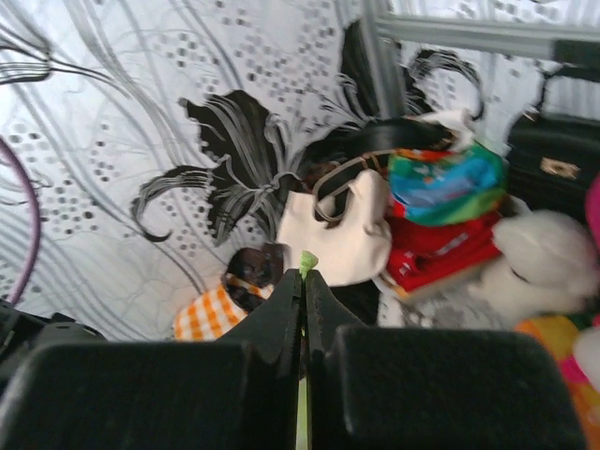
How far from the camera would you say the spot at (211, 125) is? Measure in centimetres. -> Around 69.8 cm.
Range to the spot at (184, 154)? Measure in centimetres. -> Around 70.2 cm.
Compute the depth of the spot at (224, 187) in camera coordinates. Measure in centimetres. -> Around 77.9 cm.
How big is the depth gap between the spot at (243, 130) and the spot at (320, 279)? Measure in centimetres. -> Around 60.6 cm.
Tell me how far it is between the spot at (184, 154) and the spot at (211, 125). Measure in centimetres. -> Around 7.7 cm.
